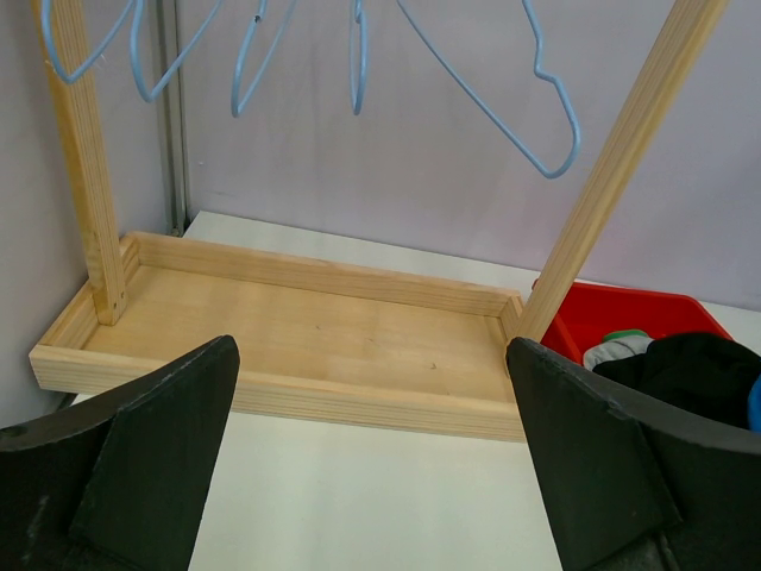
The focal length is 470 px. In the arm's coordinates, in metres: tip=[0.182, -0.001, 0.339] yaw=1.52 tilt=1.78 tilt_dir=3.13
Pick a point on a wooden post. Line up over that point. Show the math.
Wooden post: at (685, 32)
Spot straight below the gripper: below the image
Offset right in the image ~ 0.239 m
Offset up in the image ~ 0.332 m
Image right, in the arm's axes = (cos(yaw), sin(yaw)) = (cos(1.52), sin(1.52)) = (0.051, 0.999)
Image up, in the arm's axes = (-sin(yaw), cos(yaw)) = (-0.999, 0.051)
Move = offset right * image right + offset up * image up = 0.239 * (0.051, 0.999) + 0.332 * (-0.999, 0.051) = (-0.319, 0.256) m
Target = tip + move = (0.182, -0.001) + (-0.319, 0.256) = (-0.137, 0.255) m
Length of the move = sqrt((-0.319)**2 + 0.256**2) = 0.409 m
Lined up already (within 0.02 m)? 0.409 >= 0.02, so no
